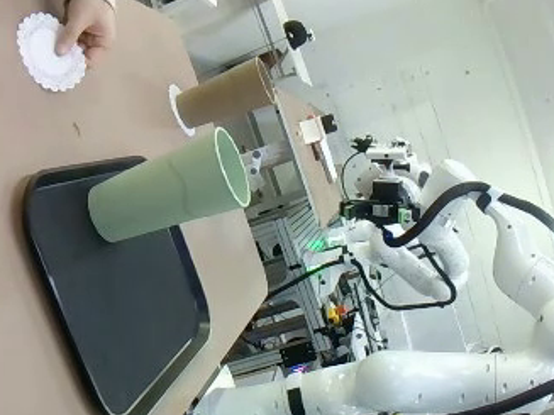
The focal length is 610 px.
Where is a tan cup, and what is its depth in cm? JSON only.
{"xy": [243, 90], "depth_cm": 96.8}
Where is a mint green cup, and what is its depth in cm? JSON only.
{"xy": [193, 183], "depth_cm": 58.7}
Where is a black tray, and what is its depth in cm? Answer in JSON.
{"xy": [129, 302], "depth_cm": 66.7}
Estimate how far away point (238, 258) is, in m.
1.108
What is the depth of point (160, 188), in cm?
59.8
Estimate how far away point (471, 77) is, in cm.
475.7
